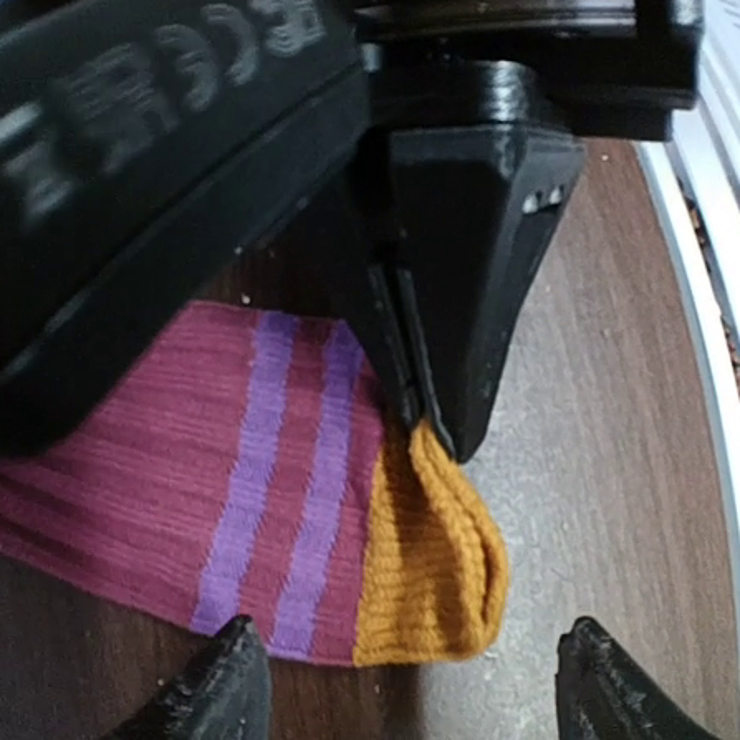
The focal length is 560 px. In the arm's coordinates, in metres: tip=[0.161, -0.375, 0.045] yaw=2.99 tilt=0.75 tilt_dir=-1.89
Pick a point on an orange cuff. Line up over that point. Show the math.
Orange cuff: pixel (434, 567)
Where the gripper would land: (399, 630)
Gap right in the picture ≈ 0.008 m
Gap up in the picture ≈ 0.014 m
Picture right, in the arm's axes = (cos(yaw), sin(yaw)) = (cos(2.99), sin(2.99)) = (-0.989, 0.151)
Picture up, in the arm's axes = (-sin(yaw), cos(yaw)) = (-0.151, -0.989)
Move = gap right · picture right + gap up · picture up = 0.008 · (-0.989, 0.151) + 0.014 · (-0.151, -0.989) = (-0.010, -0.013) m
New position = tip + move = (0.161, -0.375) + (-0.010, -0.013) = (0.151, -0.388) m
Distance to move = √((-0.010)² + (-0.013)²) = 0.016 m
Lined up already (within 0.02 m)? 0.016 < 0.02, so yes
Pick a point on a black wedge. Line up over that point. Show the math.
Black wedge: pixel (459, 277)
Where the gripper would land: (399, 630)
Gap right in the picture ≈ 0.005 m
Gap up in the picture ≈ 0.062 m
Picture right, in the arm's axes = (cos(yaw), sin(yaw)) = (cos(2.99), sin(2.99)) = (-0.989, 0.151)
Picture up, in the arm's axes = (-sin(yaw), cos(yaw)) = (-0.151, -0.989)
Move = gap right · picture right + gap up · picture up = 0.005 · (-0.989, 0.151) + 0.062 · (-0.151, -0.989) = (-0.014, -0.061) m
New position = tip + move = (0.161, -0.375) + (-0.014, -0.061) = (0.147, -0.436) m
Distance to move = √((-0.014)² + (-0.061)²) = 0.063 m
Lined up already (within 0.02 m)? 0.063 ≥ 0.02, so no
